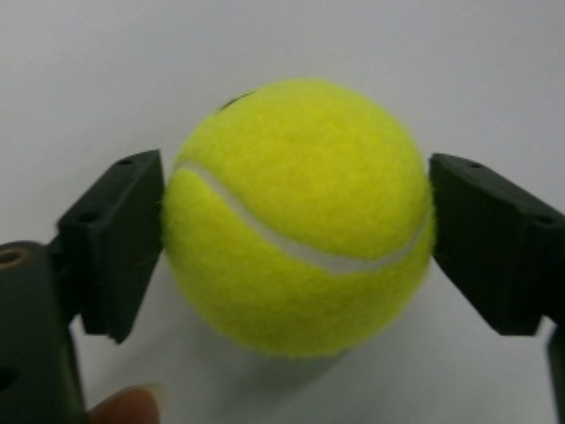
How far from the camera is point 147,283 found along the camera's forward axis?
92 millimetres

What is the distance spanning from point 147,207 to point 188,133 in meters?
0.05

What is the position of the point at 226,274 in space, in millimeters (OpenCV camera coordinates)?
(-12, 14, 83)

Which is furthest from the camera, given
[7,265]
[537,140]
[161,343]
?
[537,140]

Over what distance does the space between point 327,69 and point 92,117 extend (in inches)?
3.48

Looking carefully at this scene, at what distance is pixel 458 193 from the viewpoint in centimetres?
9.5

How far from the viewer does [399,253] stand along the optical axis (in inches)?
3.35

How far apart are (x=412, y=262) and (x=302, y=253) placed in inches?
1.07

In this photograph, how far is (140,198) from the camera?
0.09m

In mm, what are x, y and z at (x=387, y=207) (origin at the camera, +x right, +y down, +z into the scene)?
(22, -1, 83)

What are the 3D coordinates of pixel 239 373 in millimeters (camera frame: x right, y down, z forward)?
(-13, 49, 116)

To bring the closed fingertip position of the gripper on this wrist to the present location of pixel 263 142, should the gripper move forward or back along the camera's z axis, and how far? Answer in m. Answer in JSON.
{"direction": "back", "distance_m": 0.024}

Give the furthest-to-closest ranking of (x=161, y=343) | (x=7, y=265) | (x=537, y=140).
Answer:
(x=537, y=140) > (x=161, y=343) > (x=7, y=265)

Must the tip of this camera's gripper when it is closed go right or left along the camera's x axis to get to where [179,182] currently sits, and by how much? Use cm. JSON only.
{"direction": "left", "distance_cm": 2.6}

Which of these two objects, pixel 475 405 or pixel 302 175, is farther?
pixel 475 405

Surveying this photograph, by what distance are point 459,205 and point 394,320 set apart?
4.8 centimetres

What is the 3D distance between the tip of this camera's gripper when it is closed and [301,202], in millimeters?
29

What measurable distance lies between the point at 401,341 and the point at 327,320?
5.2 cm

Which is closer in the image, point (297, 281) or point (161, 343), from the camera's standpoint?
point (297, 281)

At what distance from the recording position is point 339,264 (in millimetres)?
80

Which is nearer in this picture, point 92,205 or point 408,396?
point 92,205

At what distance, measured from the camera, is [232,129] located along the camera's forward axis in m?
0.09

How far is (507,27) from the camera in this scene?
0.524ft

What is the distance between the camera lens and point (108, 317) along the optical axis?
0.08 m

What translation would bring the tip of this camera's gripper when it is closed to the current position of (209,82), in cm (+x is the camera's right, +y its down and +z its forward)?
(-2.9, -4.4, 3.4)

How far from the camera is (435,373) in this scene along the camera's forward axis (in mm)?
122

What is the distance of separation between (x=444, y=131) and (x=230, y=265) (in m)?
0.10
